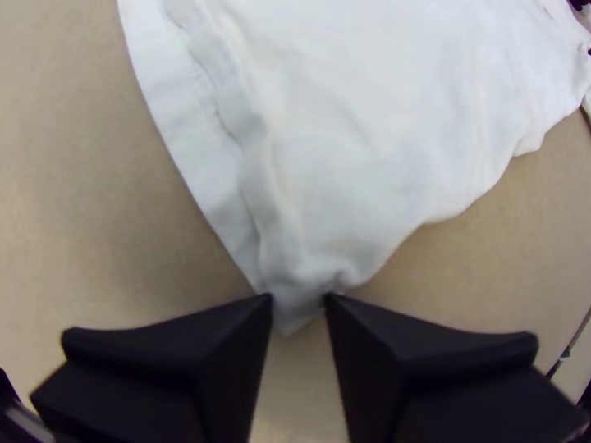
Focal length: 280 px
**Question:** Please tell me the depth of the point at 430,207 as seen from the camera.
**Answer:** 0.127 m

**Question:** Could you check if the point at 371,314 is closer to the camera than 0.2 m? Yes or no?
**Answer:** Yes

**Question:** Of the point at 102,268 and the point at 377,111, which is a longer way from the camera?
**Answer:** The point at 377,111

